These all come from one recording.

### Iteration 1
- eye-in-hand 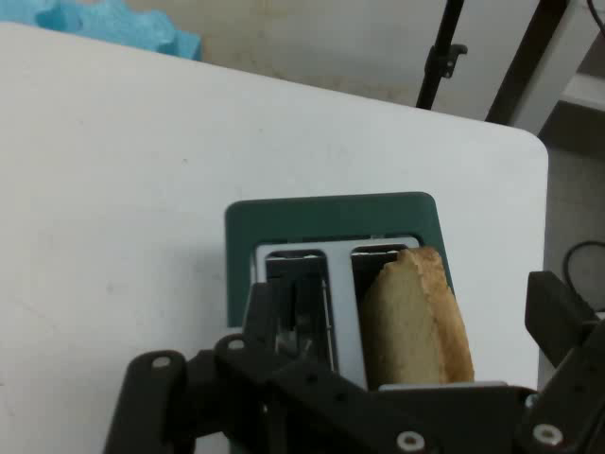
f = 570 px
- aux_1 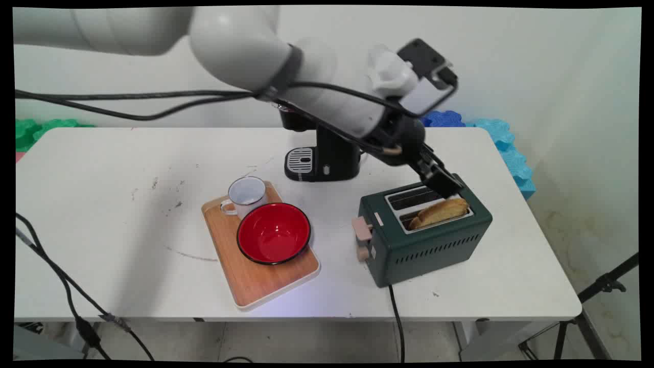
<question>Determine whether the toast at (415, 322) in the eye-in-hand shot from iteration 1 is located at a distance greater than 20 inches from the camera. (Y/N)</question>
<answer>N</answer>
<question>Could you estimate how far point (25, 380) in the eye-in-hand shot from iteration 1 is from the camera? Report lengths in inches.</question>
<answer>~17 inches</answer>

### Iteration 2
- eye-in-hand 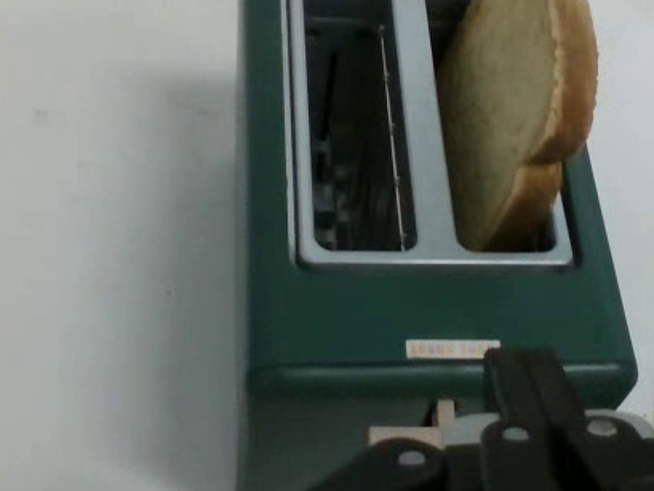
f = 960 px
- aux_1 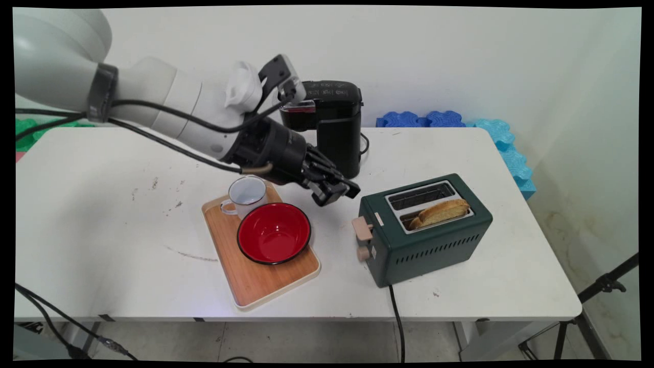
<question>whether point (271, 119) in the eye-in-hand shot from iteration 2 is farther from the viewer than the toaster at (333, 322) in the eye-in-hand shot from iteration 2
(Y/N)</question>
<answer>Y</answer>
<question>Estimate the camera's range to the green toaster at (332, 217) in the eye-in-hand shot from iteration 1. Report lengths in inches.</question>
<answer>~13 inches</answer>
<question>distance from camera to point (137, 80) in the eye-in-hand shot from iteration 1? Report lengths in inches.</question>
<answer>~23 inches</answer>
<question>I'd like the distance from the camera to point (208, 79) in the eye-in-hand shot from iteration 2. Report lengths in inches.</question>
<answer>~22 inches</answer>
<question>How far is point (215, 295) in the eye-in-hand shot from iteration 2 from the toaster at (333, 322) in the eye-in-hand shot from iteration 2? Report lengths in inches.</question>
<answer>~8 inches</answer>
